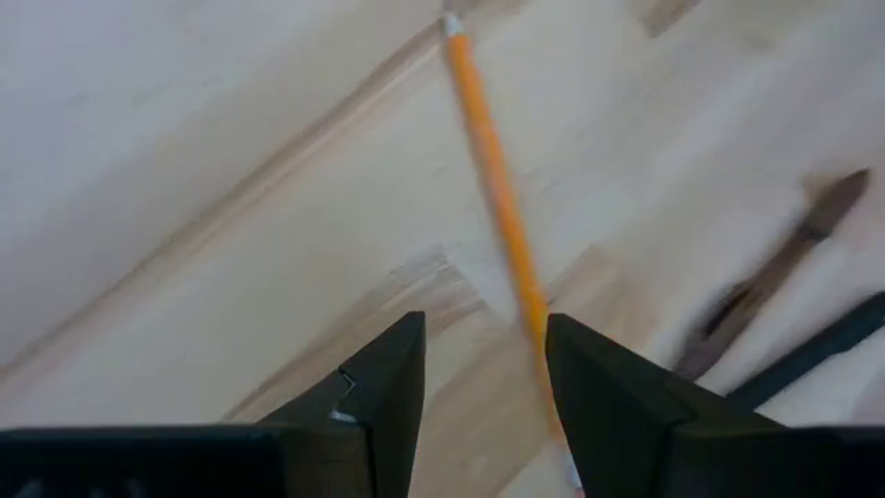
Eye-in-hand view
<question>Is the gripper lined up with the orange pencil located at (495, 194) to within 5 cm?
[A] Yes [B] No</question>
<answer>A</answer>
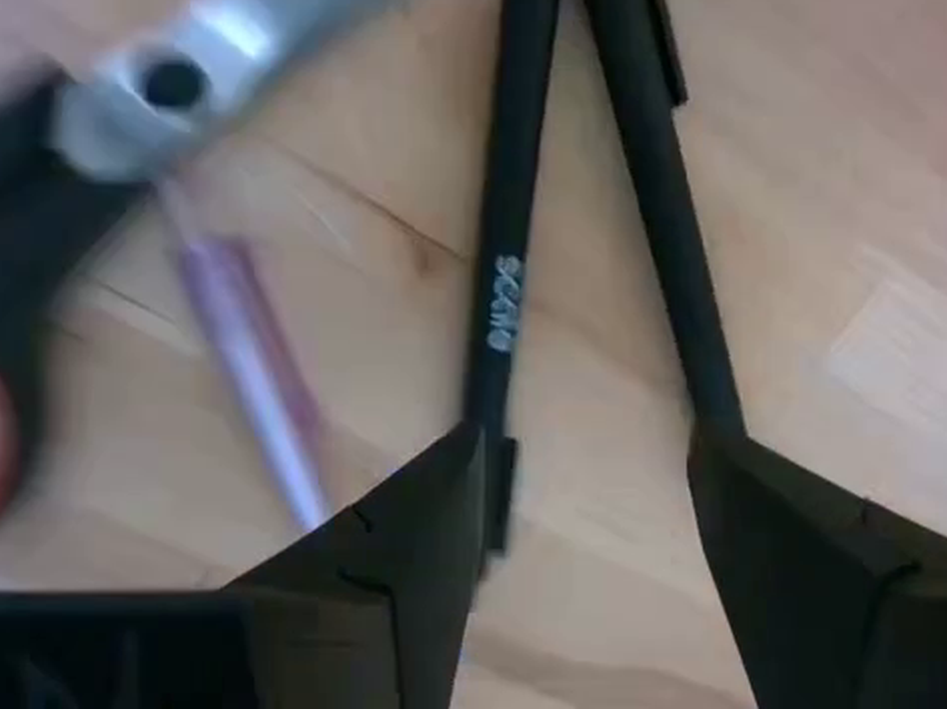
<question>Is the gripper lined up with the thin pink pen located at (251, 379) to within 4 cm?
[A] No [B] Yes</question>
<answer>A</answer>
